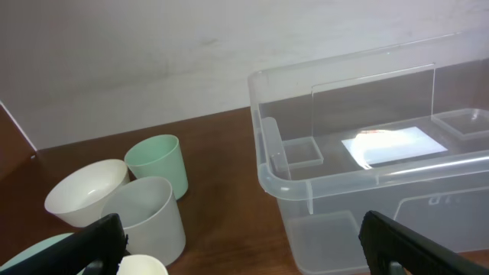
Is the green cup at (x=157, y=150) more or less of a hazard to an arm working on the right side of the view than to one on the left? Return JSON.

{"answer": "less"}

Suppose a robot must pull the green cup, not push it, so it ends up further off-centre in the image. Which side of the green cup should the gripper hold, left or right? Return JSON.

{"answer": "left"}

